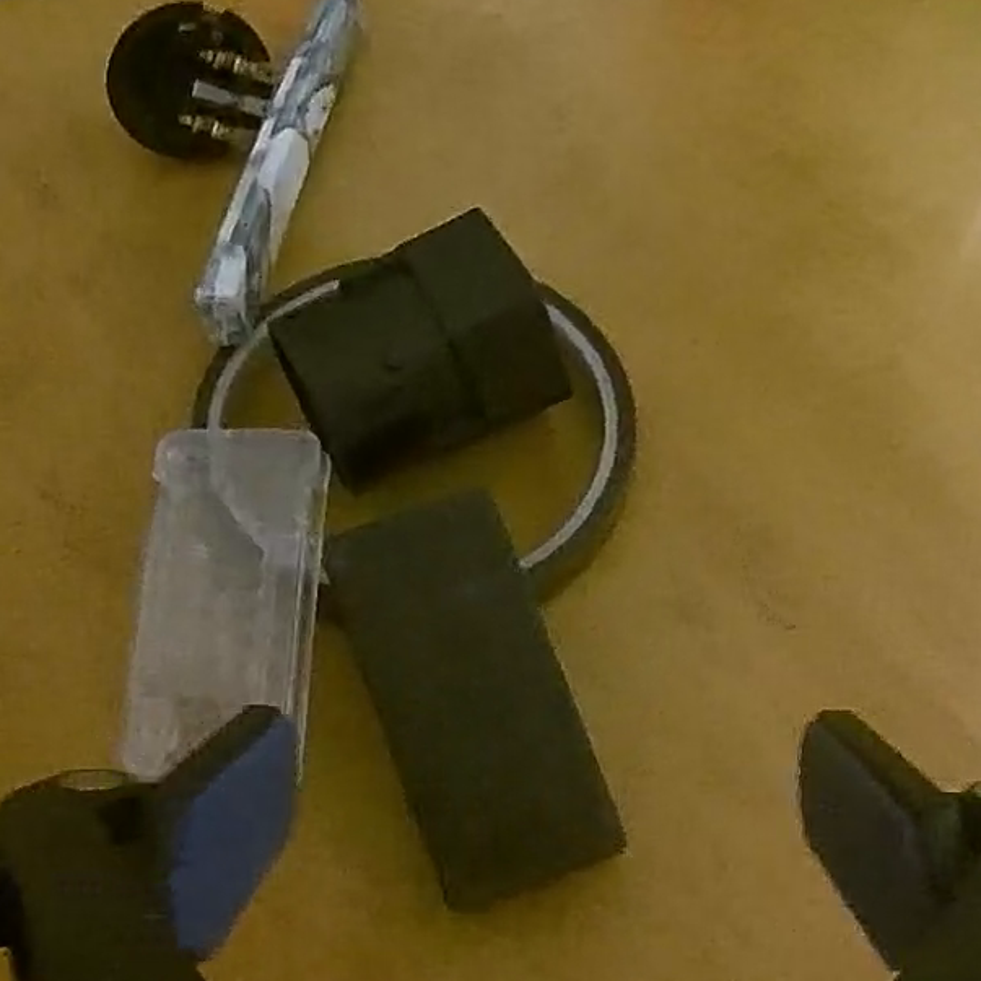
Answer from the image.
**Question:** Which vertical rule-of-thirds line is the round black plug at pixel (174,78) nearer to: right or left?
[A] left
[B] right
**Answer:** A

**Question:** Suppose a light puff of air blows the flat black block at pixel (480,693) slightly toward the camera's right. Do the flat black block at pixel (480,693) and the round black plug at pixel (174,78) end up further apart or closer together?
[A] closer together
[B] further apart
**Answer:** B

**Question:** If you crop this photo a little at a time from the top edge, which of the patterned pen at pixel (280,156) or the flat black block at pixel (480,693) gets cut off first?
[A] the patterned pen
[B] the flat black block
**Answer:** A

**Question:** Measuring each object's horizontal distance from the right edge of the image, which is closer, the patterned pen at pixel (280,156) or the flat black block at pixel (480,693)?
[A] the flat black block
[B] the patterned pen
**Answer:** A

**Question:** If a gradient fades the image to black at its bottom edge, which of the patterned pen at pixel (280,156) or the flat black block at pixel (480,693) would be dimmed more?
[A] the patterned pen
[B] the flat black block
**Answer:** B

